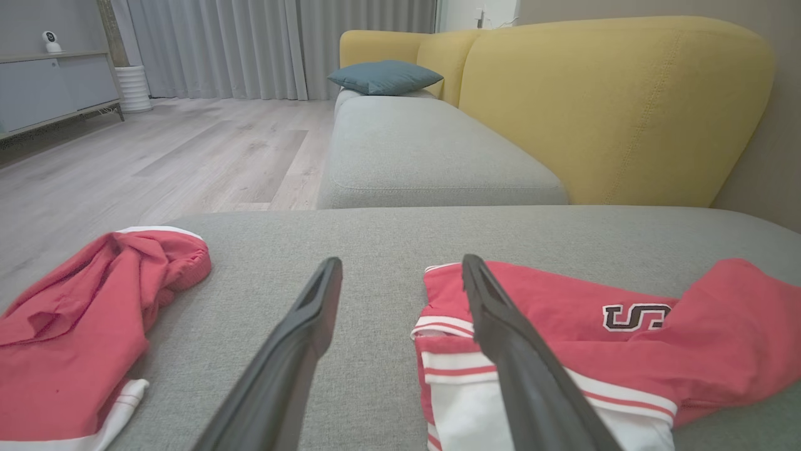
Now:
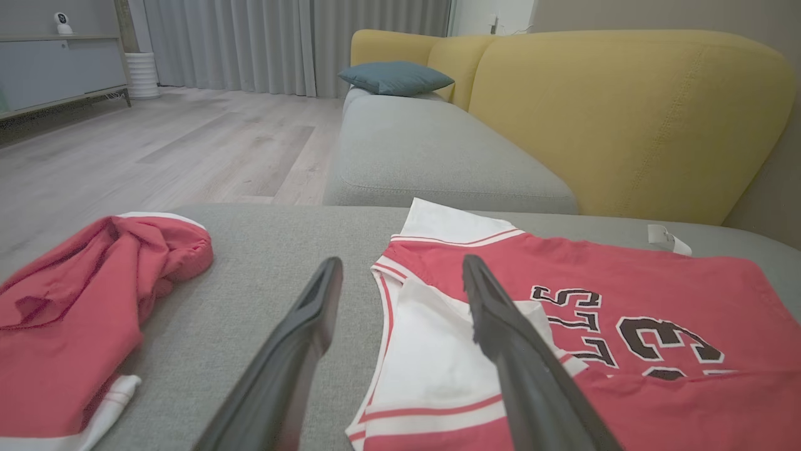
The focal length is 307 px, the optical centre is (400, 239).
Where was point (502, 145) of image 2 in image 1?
[492, 139]
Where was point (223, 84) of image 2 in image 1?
[215, 92]
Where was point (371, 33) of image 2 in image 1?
[359, 33]
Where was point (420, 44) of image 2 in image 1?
[408, 42]
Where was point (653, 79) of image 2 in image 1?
[633, 67]
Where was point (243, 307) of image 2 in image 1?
[241, 311]
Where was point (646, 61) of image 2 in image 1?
[626, 49]
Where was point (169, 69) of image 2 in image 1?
[160, 81]
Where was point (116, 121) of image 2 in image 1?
[110, 136]
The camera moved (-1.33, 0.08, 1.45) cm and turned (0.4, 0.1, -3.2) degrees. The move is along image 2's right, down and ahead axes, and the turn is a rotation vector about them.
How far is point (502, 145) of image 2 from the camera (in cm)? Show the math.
Match in image 1: (492, 139)
Lens distortion: small
Without the rotation = (492, 139) rotated by (-0.4, -0.1, 3.2) degrees = (497, 147)
Shift in x = 497 - 502 = -5 px, too small to triangulate
Depth ≈ 89.8 cm
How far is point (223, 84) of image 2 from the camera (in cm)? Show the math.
Match in image 1: (215, 92)
Lens distortion: small
Without the rotation = (215, 92) rotated by (-0.4, -0.1, 3.2) degrees = (223, 84)
Shift in x = 223 - 223 = 0 px, too small to triangulate
Depth ≈ 326.7 cm
